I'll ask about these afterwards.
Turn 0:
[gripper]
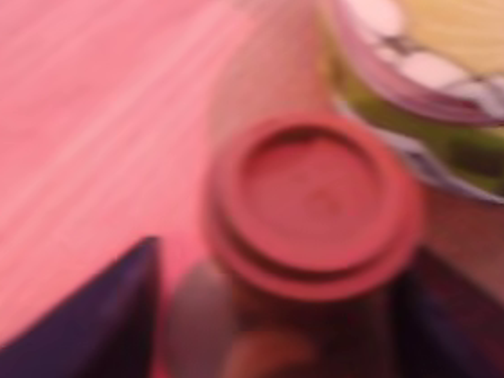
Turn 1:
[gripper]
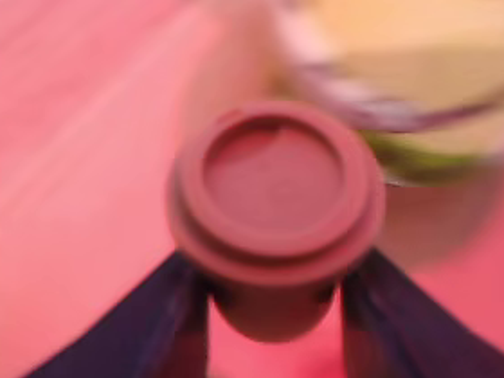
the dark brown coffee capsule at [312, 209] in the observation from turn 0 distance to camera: 5 inches
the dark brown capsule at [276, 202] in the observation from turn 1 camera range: 4 inches
